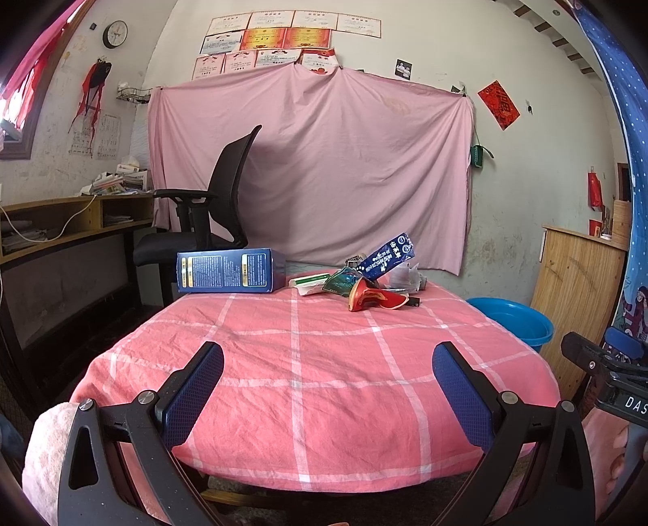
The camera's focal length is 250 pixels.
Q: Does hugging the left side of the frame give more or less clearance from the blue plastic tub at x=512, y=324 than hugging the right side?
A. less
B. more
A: B
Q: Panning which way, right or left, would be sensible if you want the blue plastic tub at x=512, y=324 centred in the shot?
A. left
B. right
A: B
